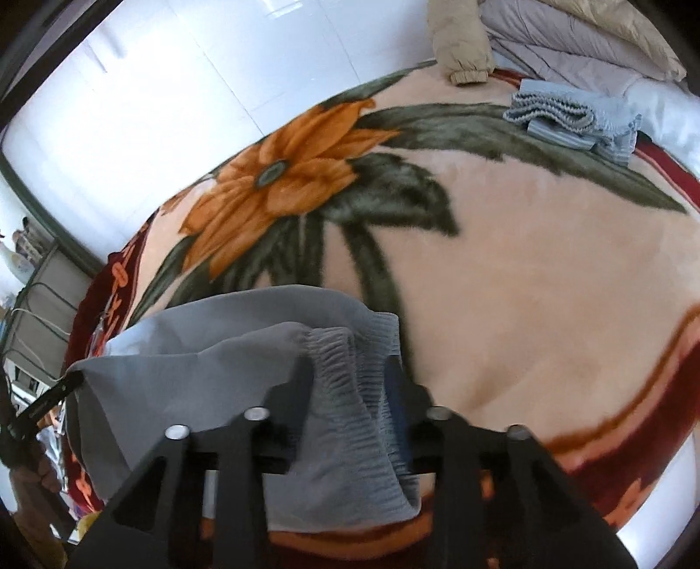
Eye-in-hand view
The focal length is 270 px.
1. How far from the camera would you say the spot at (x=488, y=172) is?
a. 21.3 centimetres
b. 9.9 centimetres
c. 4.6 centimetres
a
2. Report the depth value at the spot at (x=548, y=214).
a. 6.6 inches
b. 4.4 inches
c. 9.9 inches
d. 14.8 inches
a
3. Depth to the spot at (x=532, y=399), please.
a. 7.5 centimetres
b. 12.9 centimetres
b
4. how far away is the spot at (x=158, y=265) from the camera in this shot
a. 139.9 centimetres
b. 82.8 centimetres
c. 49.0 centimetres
c
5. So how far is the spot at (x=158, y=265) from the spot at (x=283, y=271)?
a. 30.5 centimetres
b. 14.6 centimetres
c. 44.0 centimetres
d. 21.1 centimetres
c
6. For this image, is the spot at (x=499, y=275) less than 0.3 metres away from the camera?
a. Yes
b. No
a
